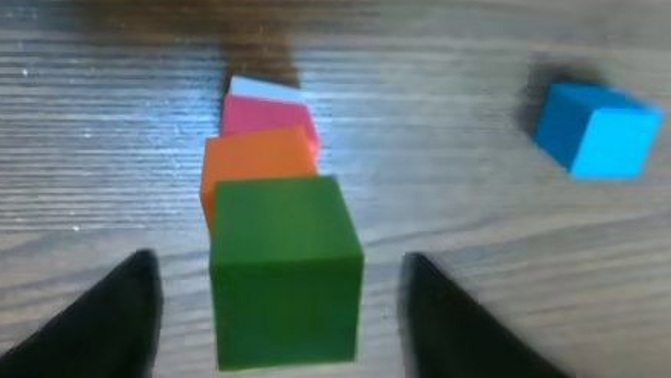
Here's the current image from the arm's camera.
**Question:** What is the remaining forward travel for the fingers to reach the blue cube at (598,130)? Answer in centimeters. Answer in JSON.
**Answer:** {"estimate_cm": 7.7}

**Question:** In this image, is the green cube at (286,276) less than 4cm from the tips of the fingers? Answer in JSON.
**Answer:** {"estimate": true}

